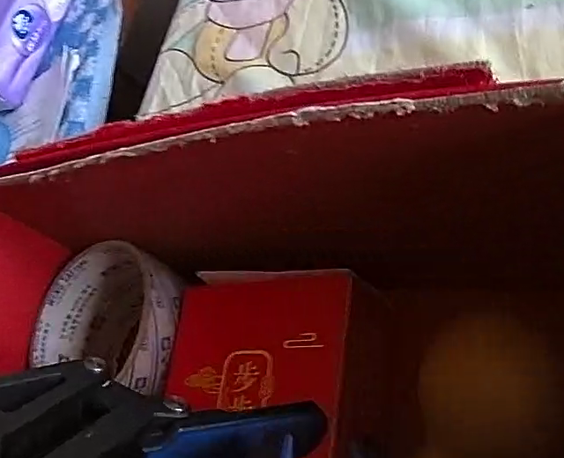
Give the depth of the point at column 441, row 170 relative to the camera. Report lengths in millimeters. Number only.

175

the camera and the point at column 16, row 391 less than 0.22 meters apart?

Yes.

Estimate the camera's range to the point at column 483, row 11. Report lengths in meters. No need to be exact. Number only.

0.32

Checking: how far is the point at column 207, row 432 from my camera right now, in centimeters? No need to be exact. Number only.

17

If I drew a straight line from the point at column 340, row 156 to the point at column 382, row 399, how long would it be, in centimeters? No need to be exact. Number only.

11

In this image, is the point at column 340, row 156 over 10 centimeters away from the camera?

Yes.

